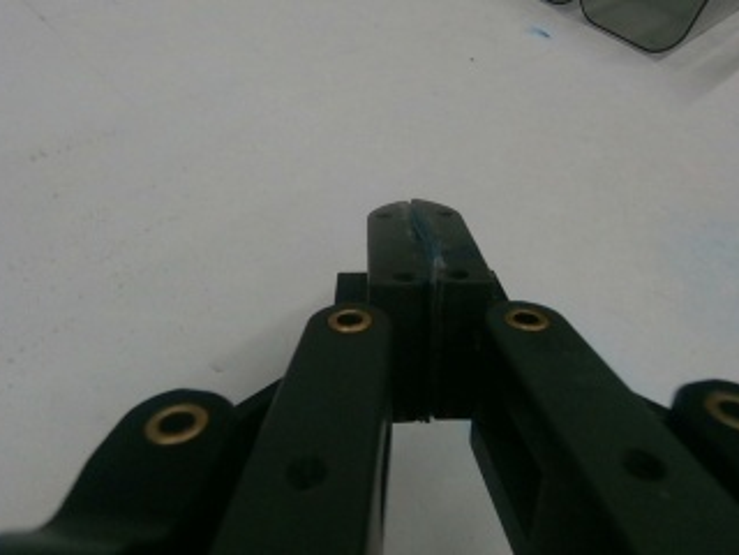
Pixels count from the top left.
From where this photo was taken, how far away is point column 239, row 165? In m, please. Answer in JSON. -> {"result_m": 0.17}
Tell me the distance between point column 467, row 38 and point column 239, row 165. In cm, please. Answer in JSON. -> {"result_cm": 14}
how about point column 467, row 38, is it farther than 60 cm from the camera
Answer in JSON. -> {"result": false}
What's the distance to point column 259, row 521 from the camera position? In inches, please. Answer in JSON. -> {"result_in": 2}
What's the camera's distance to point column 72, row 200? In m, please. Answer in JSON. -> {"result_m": 0.15}
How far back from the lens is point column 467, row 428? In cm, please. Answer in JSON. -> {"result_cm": 12}
